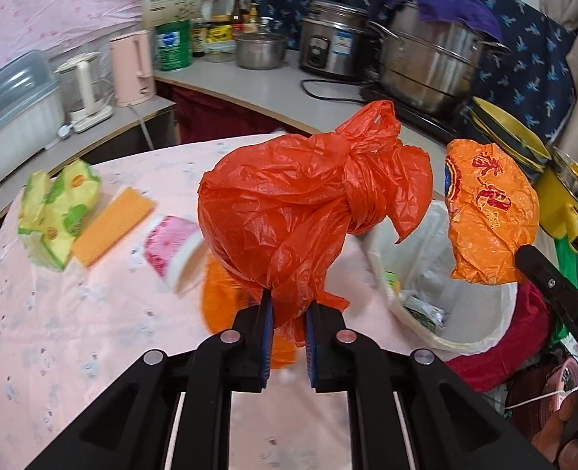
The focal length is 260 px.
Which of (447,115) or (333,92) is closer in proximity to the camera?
(447,115)

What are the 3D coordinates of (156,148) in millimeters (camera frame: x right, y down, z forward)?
(-417, -266, 686)

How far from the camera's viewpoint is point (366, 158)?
0.404 feet

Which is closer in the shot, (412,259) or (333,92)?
(412,259)

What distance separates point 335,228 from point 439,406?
0.273 ft

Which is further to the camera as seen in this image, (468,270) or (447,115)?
(447,115)

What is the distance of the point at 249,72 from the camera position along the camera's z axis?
680mm

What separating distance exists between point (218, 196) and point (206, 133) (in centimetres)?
80.5

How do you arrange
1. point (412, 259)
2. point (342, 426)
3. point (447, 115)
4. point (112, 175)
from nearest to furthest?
point (342, 426) → point (112, 175) → point (412, 259) → point (447, 115)

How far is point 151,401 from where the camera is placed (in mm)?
49

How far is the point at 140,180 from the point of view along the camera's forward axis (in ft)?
1.221

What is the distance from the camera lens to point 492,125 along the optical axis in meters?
0.355

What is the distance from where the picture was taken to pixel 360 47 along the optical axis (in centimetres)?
59.9

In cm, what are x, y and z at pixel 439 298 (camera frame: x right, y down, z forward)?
(30.3, 13.3, 44.0)

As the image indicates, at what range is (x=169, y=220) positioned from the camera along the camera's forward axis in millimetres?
281

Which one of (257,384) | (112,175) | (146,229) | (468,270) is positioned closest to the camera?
(257,384)

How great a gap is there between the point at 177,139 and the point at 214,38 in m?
0.504

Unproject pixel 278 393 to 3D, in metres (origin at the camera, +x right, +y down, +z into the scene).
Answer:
(-0.010, 0.151, 0.208)

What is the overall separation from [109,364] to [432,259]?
53.0 cm

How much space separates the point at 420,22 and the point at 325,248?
0.589 meters

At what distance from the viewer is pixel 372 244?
0.313m

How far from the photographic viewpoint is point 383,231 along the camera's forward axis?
329 millimetres

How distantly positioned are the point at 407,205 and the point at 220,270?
197 mm
